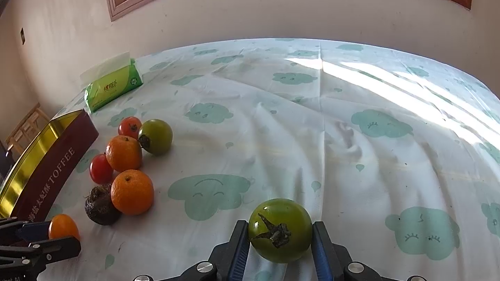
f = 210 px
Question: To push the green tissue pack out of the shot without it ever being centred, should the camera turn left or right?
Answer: right

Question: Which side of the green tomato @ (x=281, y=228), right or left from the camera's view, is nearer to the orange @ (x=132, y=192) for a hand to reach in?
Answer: left

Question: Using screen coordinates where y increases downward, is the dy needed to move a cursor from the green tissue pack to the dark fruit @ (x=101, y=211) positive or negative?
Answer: positive

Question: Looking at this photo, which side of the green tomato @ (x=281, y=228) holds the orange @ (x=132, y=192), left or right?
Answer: left

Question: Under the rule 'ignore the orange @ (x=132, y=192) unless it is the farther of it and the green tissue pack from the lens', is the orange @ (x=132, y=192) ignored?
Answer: yes

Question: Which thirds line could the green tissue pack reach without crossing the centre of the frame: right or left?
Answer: left

